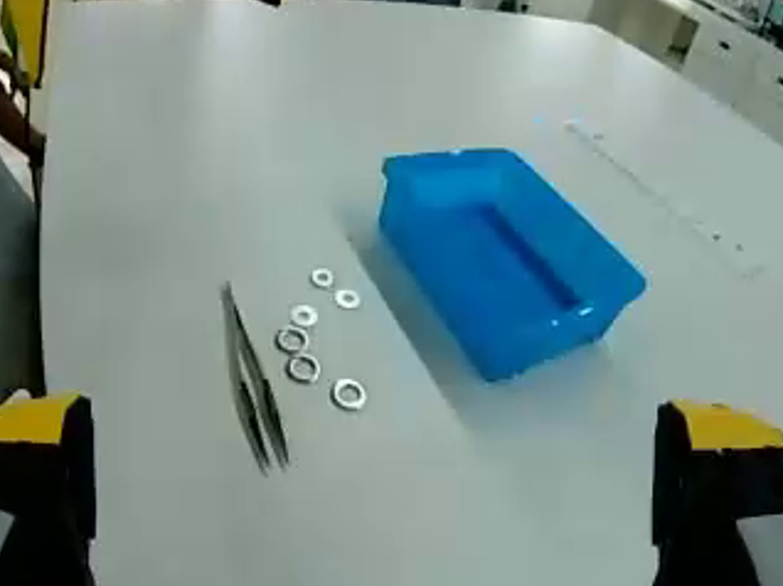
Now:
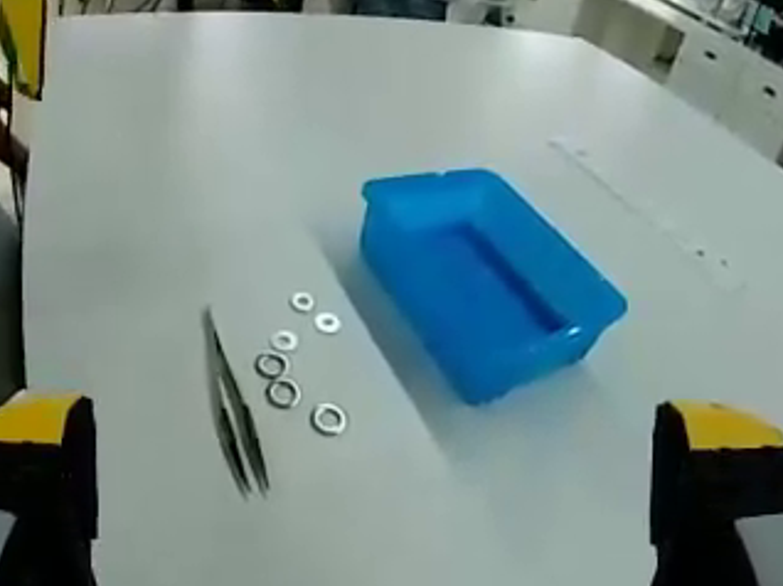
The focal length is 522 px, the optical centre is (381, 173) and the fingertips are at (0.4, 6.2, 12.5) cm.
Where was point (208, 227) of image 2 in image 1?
[227, 205]
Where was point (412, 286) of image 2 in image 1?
[432, 263]
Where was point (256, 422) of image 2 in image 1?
[275, 396]
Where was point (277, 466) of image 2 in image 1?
[296, 441]
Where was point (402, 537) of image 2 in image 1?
[420, 515]
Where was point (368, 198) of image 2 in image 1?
[387, 175]
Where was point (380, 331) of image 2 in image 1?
[400, 307]
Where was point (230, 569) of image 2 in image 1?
[245, 548]
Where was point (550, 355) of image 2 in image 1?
[568, 333]
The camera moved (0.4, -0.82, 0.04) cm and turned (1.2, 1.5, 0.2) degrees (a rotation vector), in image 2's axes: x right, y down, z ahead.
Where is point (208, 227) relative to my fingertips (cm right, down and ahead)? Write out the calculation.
In image 1: (227, 205)
Lens distortion: too large to triangulate
Depth ~ 36.0 cm
Right of the camera ~ -12.5 cm
Down from the camera ~ 3.9 cm
From the fingertips = (right, down, depth) - fingertips = (-12.5, 3.9, 36.0) - (0.4, 6.2, 12.5) = (-12.9, -2.3, 23.5) cm
Between the fingers? no
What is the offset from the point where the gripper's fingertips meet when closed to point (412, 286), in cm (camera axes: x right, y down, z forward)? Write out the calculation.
In image 1: (432, 263)
Lens distortion: too large to triangulate
Depth ~ 32.0 cm
Right of the camera ~ 1.9 cm
Down from the camera ~ 7.1 cm
From the fingertips = (right, down, depth) - fingertips = (1.9, 7.1, 32.0) - (0.4, 6.2, 12.5) = (1.5, 0.9, 19.5) cm
Between the fingers? no
